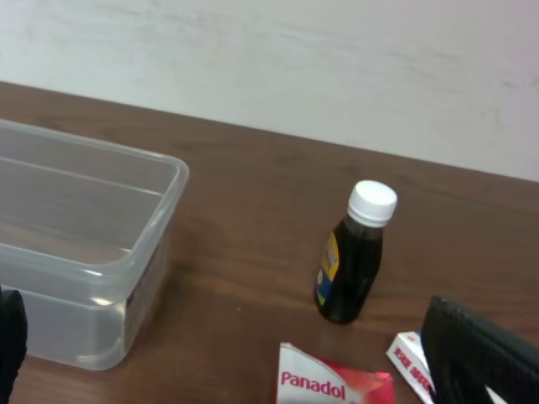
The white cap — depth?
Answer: It's about 10.6 inches away.
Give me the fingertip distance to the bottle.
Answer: I'd put it at 8.5 inches.
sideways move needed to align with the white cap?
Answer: Something like 3.9 inches right.
